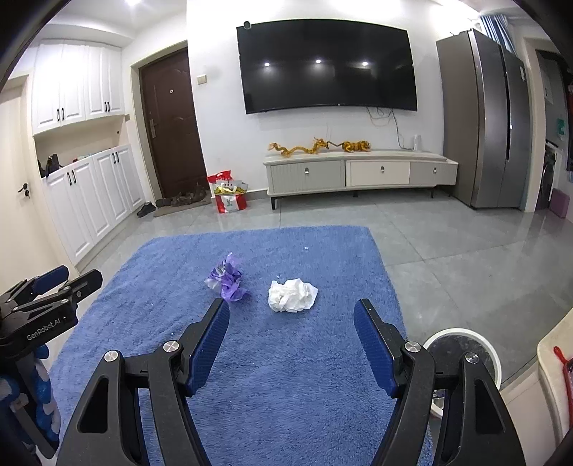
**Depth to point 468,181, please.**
Depth: 1.488m.

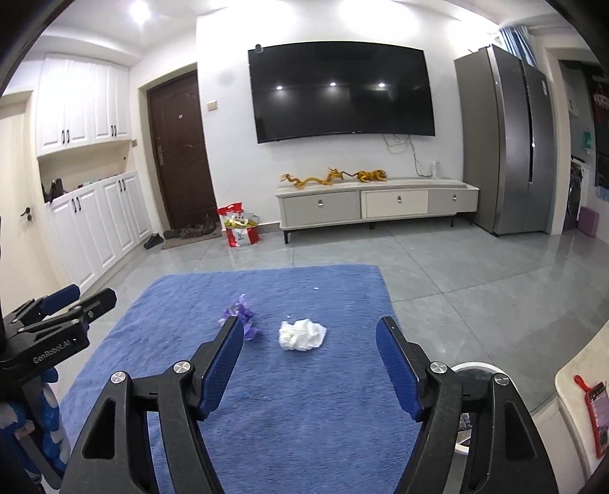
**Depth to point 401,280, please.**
Depth: 1.243m.

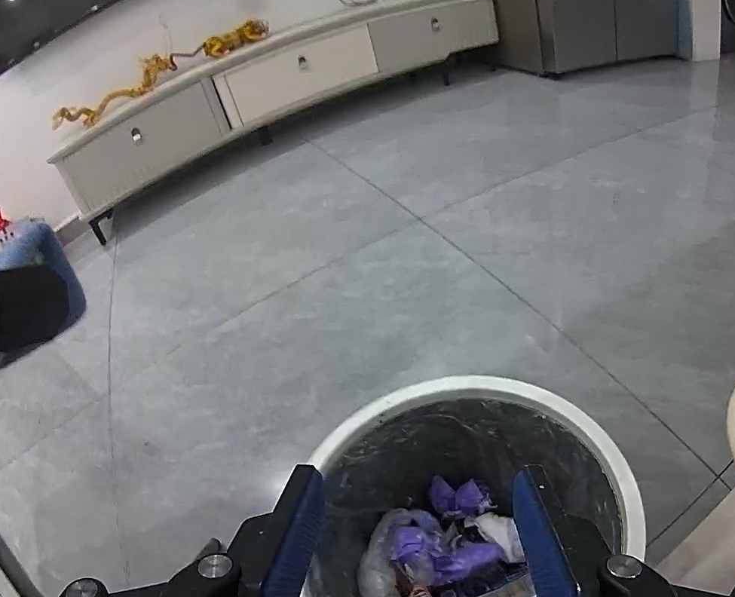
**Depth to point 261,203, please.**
Depth: 1.325m.

